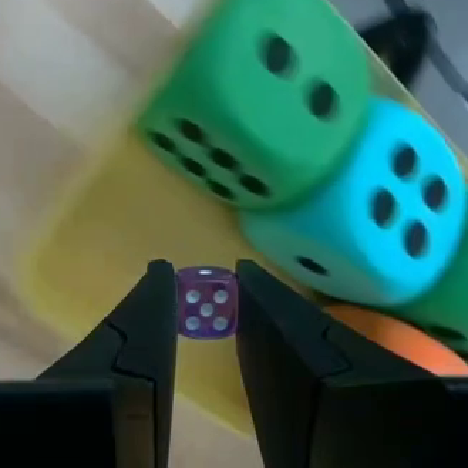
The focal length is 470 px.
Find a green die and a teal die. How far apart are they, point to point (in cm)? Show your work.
Green die: at (252, 120), depth ≈ 18.1 cm
Teal die: at (363, 241), depth ≈ 20.3 cm
Gap across the image ≈ 7.2 cm
Depth gap = 20.3 - 18.1 = 2.2 cm
Straight-line distance = sqrt(gap across the image^2 + depth gap^2) = sqrt(7.2^2 + 2.2^2) = 7.5 cm
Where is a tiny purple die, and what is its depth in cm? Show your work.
Position in the image: (208, 288)
Edges: (206, 266), (206, 337)
Apparent size = 337 - 266 = 71 px
Physical size ≈ 1.6 cm
Distance from the camera = focal length * physical size / apparent size = 470 * 1.6 / 71 = 10.6 cm
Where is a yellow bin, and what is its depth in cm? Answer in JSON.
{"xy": [133, 218], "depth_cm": 24.6}
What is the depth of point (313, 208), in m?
0.20
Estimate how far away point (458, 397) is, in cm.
3.5
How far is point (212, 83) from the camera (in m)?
0.18
